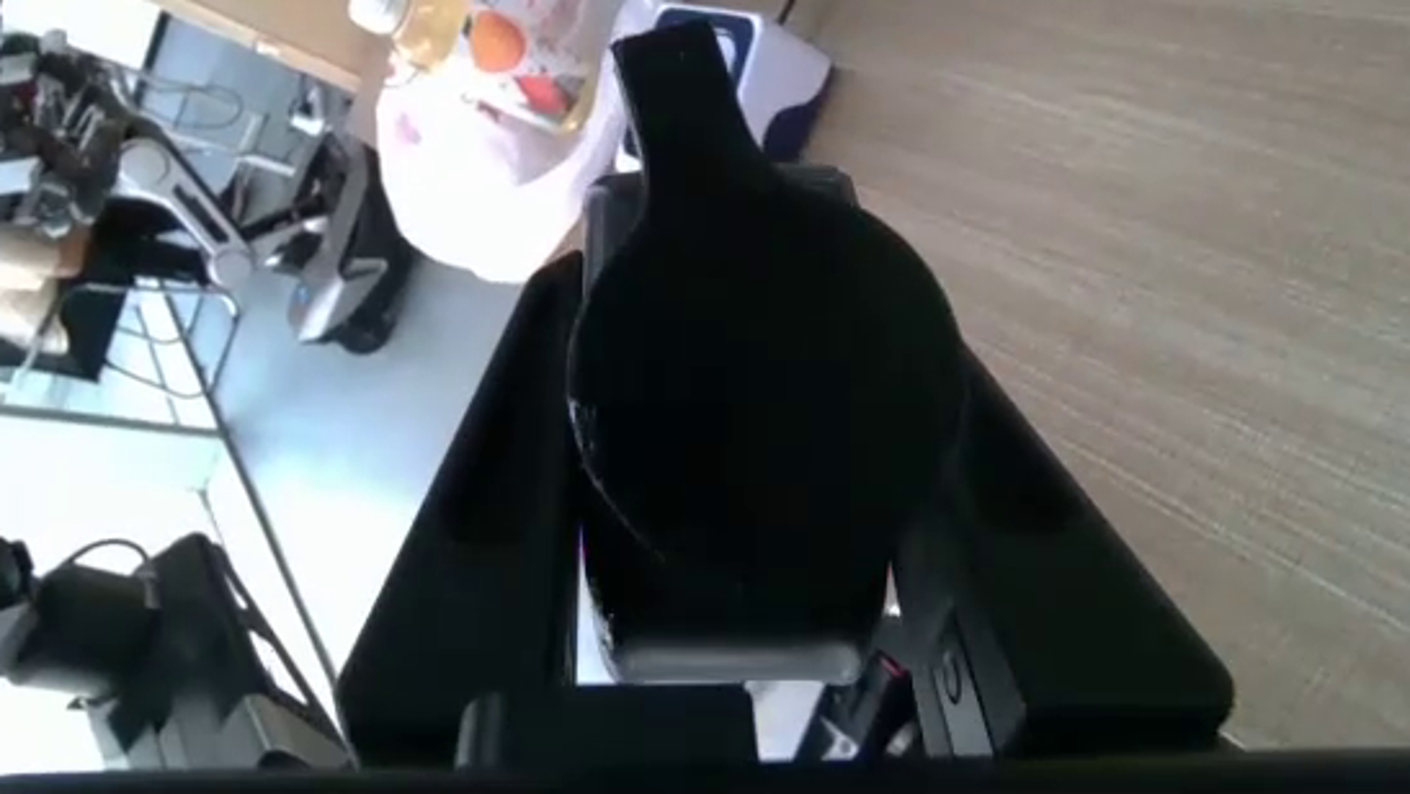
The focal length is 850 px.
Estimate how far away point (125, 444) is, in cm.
275.7
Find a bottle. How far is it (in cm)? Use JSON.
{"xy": [457, 37], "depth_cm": 55.3}
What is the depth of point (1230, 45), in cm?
32.1
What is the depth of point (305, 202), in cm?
224.4
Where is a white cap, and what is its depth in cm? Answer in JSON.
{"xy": [377, 6], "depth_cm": 53.3}
